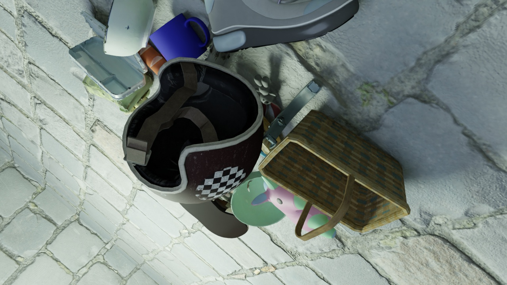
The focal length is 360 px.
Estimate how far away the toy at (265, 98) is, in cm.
72.1
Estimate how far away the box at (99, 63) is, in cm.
84.7
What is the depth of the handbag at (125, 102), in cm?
94.1
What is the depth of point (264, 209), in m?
0.87
